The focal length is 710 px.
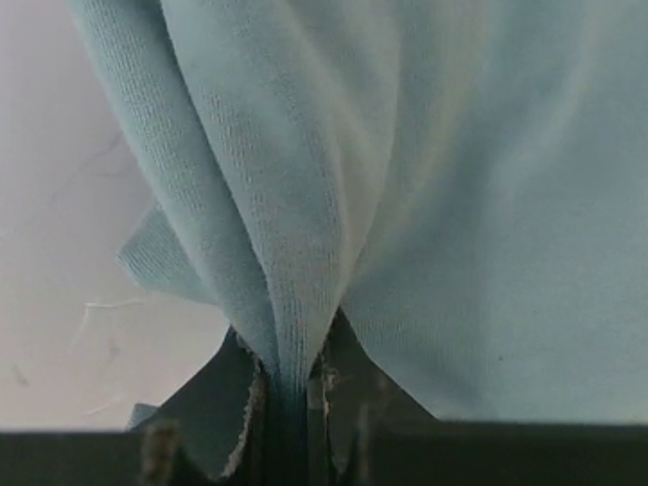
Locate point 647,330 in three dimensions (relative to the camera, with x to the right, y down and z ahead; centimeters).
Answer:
(11.4, 3.1, 25.0)

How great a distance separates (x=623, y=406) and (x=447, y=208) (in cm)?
9.7

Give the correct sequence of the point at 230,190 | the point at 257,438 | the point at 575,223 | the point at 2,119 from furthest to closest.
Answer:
1. the point at 575,223
2. the point at 2,119
3. the point at 230,190
4. the point at 257,438

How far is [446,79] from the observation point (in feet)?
0.69

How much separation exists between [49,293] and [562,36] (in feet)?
0.63

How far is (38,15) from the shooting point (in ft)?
0.71

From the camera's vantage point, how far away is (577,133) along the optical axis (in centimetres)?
24.1

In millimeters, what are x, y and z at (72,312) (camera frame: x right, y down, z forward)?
(-85, 24, 237)

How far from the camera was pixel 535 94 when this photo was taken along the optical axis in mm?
232

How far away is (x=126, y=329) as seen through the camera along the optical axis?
0.841 feet

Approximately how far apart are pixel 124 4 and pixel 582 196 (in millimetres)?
177

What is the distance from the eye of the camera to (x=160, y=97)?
11.4 cm

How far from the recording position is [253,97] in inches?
4.47

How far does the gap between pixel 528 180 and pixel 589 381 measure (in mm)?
70

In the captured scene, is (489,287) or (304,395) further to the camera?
(489,287)

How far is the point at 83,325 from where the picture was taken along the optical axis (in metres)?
0.24

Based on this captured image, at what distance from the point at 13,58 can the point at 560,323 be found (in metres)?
0.19

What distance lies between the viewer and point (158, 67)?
0.12 metres

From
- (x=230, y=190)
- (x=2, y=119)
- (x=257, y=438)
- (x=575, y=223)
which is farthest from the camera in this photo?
(x=575, y=223)

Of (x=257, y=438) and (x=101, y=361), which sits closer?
(x=257, y=438)

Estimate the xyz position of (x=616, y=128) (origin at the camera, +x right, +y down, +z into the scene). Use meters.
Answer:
(0.104, -0.041, 0.250)

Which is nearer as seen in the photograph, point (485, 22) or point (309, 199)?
point (309, 199)

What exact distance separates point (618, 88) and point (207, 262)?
19.3cm
